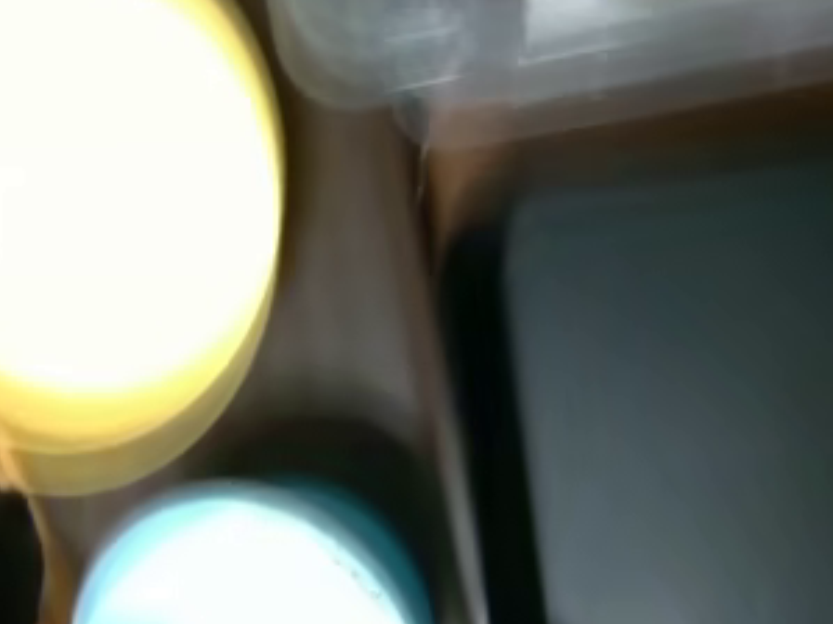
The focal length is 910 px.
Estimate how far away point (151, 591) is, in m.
0.307
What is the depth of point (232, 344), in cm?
30.5
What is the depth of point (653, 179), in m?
0.279
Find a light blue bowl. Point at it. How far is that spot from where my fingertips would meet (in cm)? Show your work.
Where the fingertips would meet: at (463, 570), depth ≈ 9.5 cm
Light blue bowl: at (254, 608), depth ≈ 31.6 cm
Forward = object depth - fingertip depth = 31.6 - 9.5 = 22.1 cm
Right of the fingertips ≈ -7.4 cm
Down from the fingertips ≈ 9.5 cm
Straight-line distance = √(forward² + right² + down²) = √(22.1² + (-7.4)² + 9.5²) = 25.2 cm
